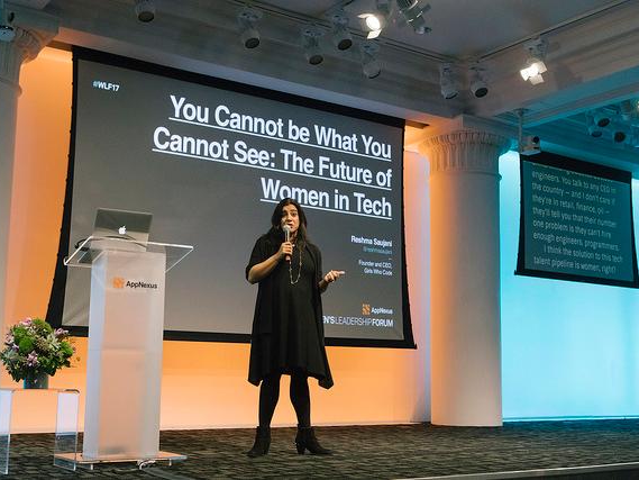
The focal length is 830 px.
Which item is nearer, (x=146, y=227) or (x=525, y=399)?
(x=146, y=227)

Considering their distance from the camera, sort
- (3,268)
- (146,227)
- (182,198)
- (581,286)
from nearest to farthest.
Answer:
1. (146,227)
2. (3,268)
3. (182,198)
4. (581,286)

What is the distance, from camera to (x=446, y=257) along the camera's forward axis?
7624mm

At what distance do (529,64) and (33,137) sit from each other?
3.93 meters

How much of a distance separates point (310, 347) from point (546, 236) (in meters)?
4.74

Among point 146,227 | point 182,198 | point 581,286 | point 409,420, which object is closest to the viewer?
point 146,227

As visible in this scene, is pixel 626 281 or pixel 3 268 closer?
pixel 3 268

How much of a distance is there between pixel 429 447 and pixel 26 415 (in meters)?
2.63

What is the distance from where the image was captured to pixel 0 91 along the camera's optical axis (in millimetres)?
5383

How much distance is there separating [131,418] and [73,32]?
3167 mm

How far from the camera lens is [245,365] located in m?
6.92

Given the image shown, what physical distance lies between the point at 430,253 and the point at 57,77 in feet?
12.1

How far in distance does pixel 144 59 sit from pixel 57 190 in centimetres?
119

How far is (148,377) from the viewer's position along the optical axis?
12.5ft

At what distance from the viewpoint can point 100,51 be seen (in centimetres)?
614

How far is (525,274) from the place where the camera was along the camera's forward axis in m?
8.16

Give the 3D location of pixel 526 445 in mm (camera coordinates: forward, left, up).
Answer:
(5608, -1384, -1377)

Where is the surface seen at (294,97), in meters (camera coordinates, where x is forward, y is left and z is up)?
(7.08, 0.21, 1.21)

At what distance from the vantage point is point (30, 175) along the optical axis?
6120 millimetres

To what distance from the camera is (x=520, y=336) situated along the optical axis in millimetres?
8729

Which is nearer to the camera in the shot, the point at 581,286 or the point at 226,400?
the point at 226,400

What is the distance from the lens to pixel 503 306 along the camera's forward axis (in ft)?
28.3

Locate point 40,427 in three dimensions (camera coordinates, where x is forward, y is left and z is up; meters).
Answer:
(5.89, 1.98, -1.33)
